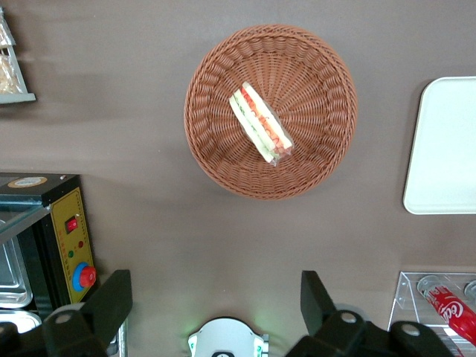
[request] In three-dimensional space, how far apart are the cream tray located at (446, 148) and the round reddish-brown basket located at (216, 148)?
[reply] 44.2cm
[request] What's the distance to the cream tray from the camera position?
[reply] 55.0cm
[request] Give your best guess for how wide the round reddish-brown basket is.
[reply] 29.0cm
